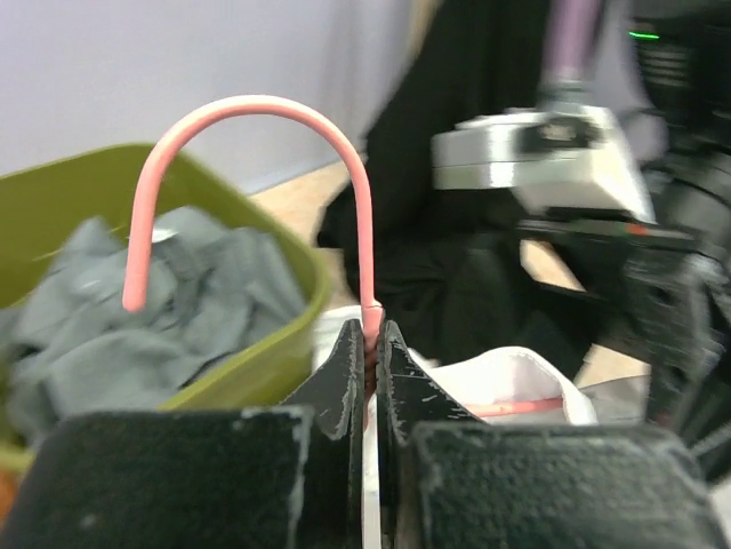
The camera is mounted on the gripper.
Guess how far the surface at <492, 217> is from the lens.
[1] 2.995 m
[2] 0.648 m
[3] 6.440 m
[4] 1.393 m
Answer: [2]
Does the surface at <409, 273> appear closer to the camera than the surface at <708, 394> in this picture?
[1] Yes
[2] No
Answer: [2]
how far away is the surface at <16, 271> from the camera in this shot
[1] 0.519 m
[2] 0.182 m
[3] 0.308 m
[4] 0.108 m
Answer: [1]
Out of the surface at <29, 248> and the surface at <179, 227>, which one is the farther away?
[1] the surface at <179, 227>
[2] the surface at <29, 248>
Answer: [2]
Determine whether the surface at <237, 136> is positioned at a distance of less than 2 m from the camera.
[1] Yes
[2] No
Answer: [1]
